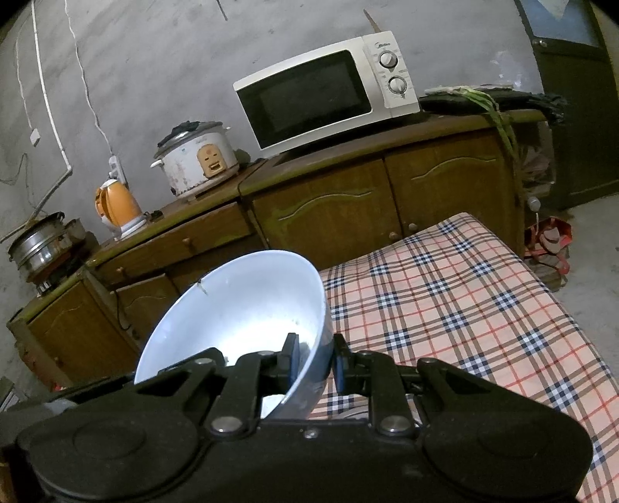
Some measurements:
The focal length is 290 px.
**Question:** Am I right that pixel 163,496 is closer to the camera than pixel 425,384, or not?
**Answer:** Yes.

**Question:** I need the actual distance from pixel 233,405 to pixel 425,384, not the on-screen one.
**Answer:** 5.3 centimeters.

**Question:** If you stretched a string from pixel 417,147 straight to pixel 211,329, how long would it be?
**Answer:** 67.1 centimeters.

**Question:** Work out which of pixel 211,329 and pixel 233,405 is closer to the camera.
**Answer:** Pixel 233,405.

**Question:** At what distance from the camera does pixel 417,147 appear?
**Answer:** 64.6 centimeters.

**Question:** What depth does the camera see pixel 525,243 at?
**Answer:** 89.1 centimeters.

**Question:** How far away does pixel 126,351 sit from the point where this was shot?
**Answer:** 108.3 centimeters.

